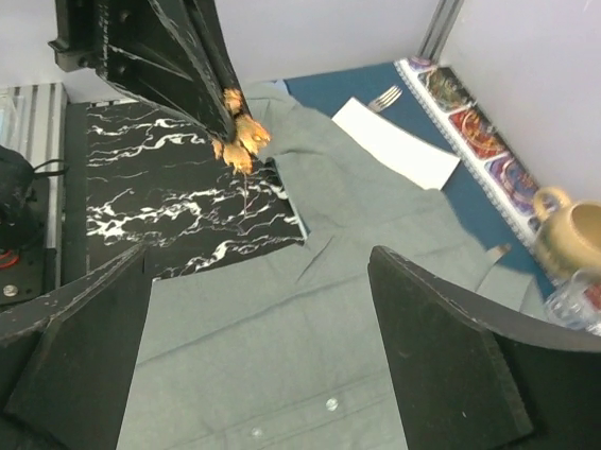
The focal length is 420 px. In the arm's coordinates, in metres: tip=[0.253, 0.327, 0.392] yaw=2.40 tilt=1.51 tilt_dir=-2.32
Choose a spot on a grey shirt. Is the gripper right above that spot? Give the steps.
Grey shirt: pixel (262, 355)
Spot straight below the gripper: (239, 423)
Gap right in the picture ≈ 0.025 m
Gap up in the picture ≈ 0.073 m
Picture right, in the arm's axes = (cos(yaw), sin(yaw)) = (cos(2.40), sin(2.40)) = (-0.737, 0.675)
Picture up, in the arm's axes = (-sin(yaw), cos(yaw)) = (-0.675, -0.737)
Move = gap right · picture right + gap up · picture up = 0.025 · (-0.737, 0.675) + 0.073 · (-0.675, -0.737) = (-0.068, -0.037) m
New position = tip + move = (0.253, 0.327) + (-0.068, -0.037) = (0.185, 0.290) m
Distance to move = √((-0.068)² + (-0.037)²) = 0.077 m
Lined up (within 0.02 m)? 0.077 ≥ 0.02, so no
